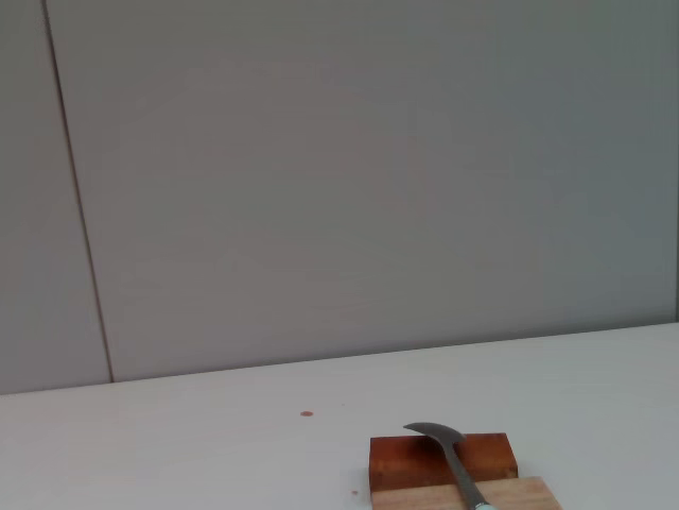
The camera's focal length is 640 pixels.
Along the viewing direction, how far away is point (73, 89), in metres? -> Looks like 0.405 m.
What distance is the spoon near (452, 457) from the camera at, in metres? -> The camera is 0.247 m from the spoon near (452, 457).
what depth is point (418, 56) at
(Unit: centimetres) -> Estimated at 41.2 cm.
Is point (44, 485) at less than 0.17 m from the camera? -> No
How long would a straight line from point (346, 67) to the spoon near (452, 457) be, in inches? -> Roughly 10.2 in in a straight line.
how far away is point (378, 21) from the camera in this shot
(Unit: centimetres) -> Approximately 40.6 cm.
